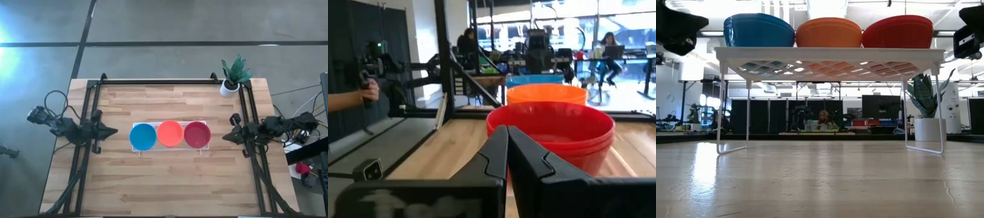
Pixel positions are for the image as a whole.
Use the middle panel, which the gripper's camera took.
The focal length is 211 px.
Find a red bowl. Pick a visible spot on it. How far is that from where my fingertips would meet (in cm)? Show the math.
Where the fingertips would meet: pixel (511, 137), depth ≈ 10.9 cm
Red bowl: pixel (551, 133), depth ≈ 25.8 cm
Ahead = object depth − fingertip depth = 25.8 − 10.9 = 14.9 cm
Right of the fingertips ≈ 6.4 cm
Down from the fingertips ≈ 2.1 cm
Total distance = √(ahead² + right² + down²) = √(14.9² + 6.4² + 2.1²) = 16.4 cm
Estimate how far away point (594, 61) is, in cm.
406.5
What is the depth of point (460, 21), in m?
3.86
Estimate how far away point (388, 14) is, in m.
3.10
